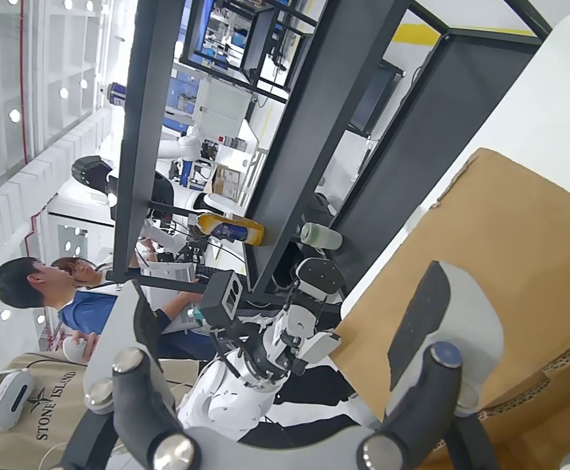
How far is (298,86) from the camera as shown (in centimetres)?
76.5

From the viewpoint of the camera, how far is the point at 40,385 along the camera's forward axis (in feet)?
2.625

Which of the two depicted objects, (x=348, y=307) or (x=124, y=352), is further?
(x=348, y=307)

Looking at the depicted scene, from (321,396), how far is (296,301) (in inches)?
36.86

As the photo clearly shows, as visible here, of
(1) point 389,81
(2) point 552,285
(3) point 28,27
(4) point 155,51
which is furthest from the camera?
(3) point 28,27

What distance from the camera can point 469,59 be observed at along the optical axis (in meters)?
0.699

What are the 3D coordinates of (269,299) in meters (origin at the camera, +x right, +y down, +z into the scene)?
(-0.046, 0.183, 0.758)

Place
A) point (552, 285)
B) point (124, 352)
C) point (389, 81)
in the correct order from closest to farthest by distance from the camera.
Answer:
point (124, 352) < point (552, 285) < point (389, 81)

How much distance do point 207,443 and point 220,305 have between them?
248 millimetres

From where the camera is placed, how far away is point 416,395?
64 mm

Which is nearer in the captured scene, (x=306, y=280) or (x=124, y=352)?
(x=124, y=352)

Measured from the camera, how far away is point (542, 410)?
21.2 centimetres

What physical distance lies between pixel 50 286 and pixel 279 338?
1.154 meters

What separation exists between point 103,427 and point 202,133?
1587 millimetres

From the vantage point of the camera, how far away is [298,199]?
1.970 feet

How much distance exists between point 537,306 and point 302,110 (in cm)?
67.6

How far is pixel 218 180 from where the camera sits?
171.0 centimetres

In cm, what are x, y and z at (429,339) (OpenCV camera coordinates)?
(4.0, 3.0, 7.5)

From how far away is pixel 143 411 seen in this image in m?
0.065

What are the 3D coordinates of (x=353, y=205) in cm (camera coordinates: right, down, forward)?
(24.2, -9.6, 101.6)

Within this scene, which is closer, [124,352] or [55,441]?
[124,352]

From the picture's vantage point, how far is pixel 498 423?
0.201m

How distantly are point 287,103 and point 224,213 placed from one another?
0.766 meters
